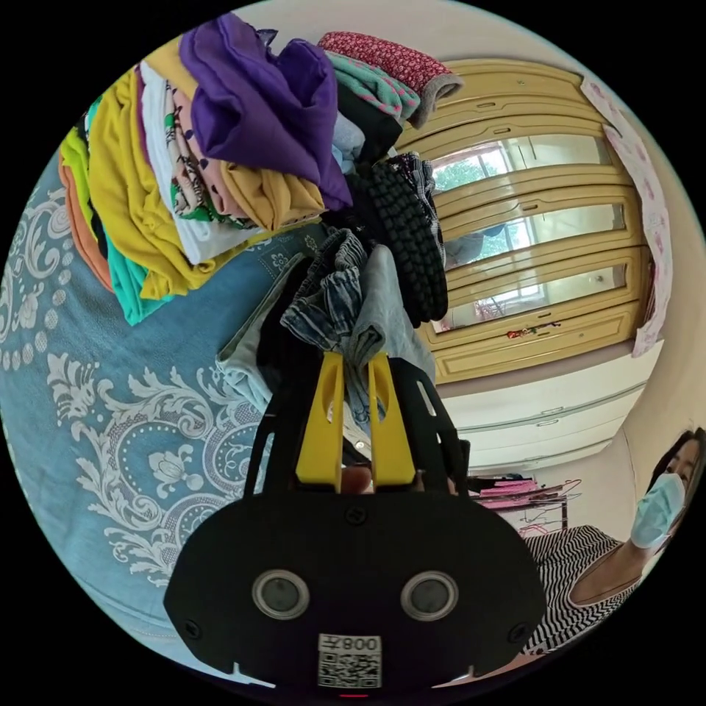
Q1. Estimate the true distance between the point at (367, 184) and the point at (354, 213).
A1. 0.08 meters

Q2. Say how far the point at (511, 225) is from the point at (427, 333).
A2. 0.80 meters

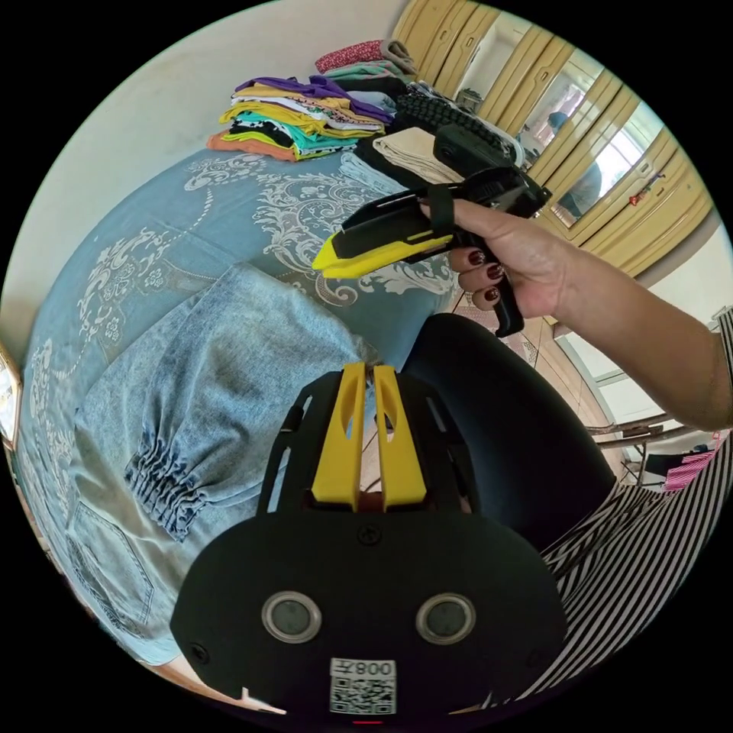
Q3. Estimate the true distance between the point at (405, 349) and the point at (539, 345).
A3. 1.46 meters

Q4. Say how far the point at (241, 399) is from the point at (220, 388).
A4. 0.03 meters

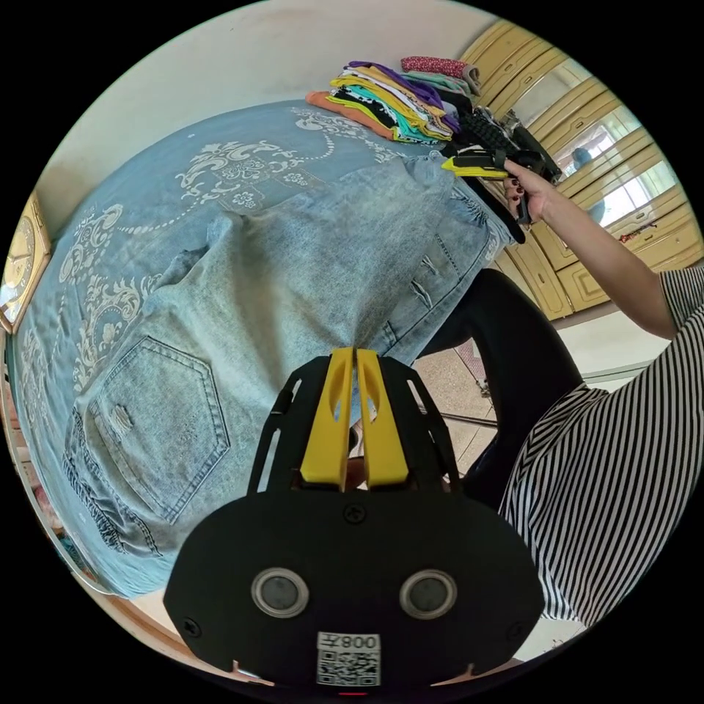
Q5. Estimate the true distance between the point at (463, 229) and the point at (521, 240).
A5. 0.25 meters

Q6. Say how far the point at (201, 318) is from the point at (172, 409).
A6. 0.12 meters

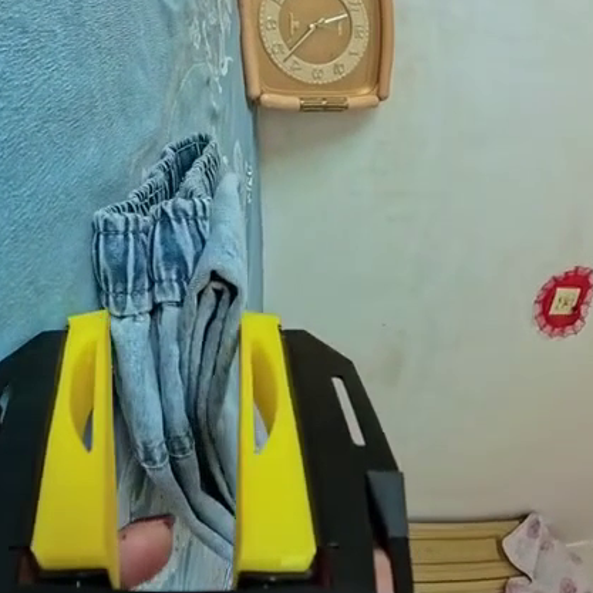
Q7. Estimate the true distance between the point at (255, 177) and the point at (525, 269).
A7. 0.92 meters

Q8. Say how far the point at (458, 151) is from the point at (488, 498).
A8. 1.84 meters

